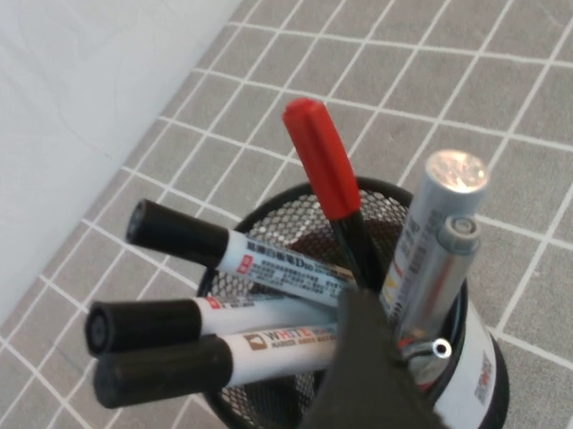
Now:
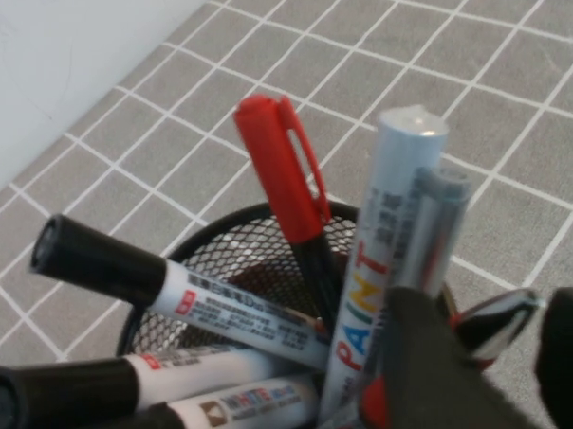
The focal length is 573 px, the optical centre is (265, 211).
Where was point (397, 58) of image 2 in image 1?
[407, 42]
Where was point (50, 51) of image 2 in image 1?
[97, 97]
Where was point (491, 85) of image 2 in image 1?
[498, 51]
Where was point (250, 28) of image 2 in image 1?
[269, 41]
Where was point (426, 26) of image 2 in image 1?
[430, 6]
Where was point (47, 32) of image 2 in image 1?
[92, 81]
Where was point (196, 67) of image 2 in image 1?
[226, 86]
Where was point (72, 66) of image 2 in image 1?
[118, 107]
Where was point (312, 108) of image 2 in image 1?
[335, 103]
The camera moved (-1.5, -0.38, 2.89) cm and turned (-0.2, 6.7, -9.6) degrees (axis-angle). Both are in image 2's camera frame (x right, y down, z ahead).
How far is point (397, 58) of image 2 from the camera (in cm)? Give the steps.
In image 1: (407, 42)
Lens distortion: small
Corrected for the turn = (407, 42) rotated by (0.2, -6.7, 9.6) degrees = (363, 64)
Parallax in x = 363 - 397 = -34 px
Pixels from centre = 363 - 265 = 98 px
Depth = (focal length × move right - pixels from centre × move ahead) / parallax = (573 × (-1.5) - 98 × 2.89) / (-34) = (-859.5 - 283.22) / (-34) = -1142.72 / (-34) = 33.6 cm
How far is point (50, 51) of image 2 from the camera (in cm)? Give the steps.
In image 1: (97, 97)
Lens distortion: small
Corrected for the turn = (97, 97) rotated by (0.2, -6.7, 9.6) degrees = (44, 57)
Parallax in x = 44 - 50 = -6 px, too small to triangulate
Depth ≈ 36.3 cm
